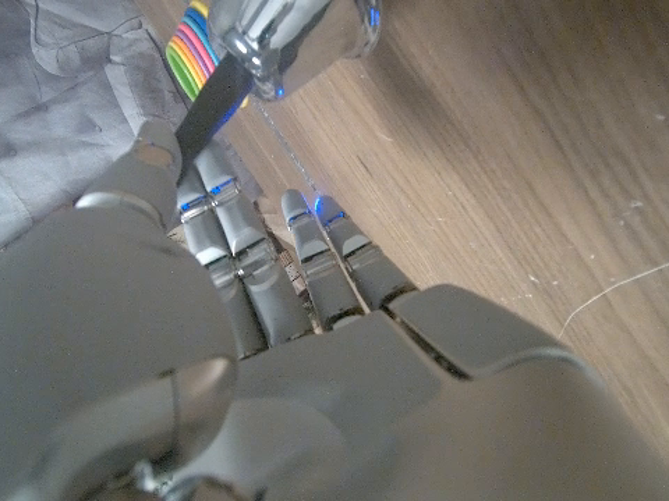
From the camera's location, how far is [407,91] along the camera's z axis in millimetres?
197

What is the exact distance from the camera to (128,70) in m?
0.572

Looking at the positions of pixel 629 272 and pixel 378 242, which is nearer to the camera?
pixel 629 272

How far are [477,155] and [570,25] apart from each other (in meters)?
0.066

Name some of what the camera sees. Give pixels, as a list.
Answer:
- handle (209, 102)

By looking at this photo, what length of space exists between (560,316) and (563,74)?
13.2 cm

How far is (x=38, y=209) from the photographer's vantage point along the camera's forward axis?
0.528 m

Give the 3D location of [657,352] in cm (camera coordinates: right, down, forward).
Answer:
(15.4, 4.6, 17.7)

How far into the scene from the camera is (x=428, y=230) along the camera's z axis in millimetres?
263

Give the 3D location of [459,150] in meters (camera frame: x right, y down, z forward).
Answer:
(0.070, -0.052, 0.194)

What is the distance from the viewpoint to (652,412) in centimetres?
20.1

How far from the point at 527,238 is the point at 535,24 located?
0.330 ft

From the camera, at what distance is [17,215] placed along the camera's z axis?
515 mm

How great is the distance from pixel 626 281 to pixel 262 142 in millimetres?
414

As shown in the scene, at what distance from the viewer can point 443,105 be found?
183 mm

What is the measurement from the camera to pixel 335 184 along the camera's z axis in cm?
34.8

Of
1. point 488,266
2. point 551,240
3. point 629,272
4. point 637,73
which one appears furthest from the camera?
point 488,266

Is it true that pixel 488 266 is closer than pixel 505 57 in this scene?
No
